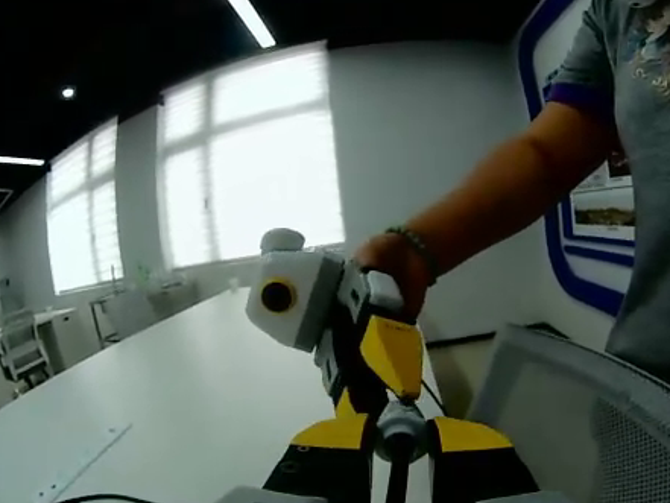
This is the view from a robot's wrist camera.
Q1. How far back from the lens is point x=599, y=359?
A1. Its depth is about 0.2 m.

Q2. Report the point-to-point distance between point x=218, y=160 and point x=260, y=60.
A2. Close to 1.0 m.

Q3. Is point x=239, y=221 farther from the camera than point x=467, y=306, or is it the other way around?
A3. Looks like point x=239, y=221.

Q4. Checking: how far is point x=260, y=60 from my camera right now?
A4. Maybe 2.6 m.

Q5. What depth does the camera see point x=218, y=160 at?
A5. Looks like 2.8 m.

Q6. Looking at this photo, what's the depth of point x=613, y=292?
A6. That's 1.3 m.

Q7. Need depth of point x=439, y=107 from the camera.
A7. Maybe 2.3 m.

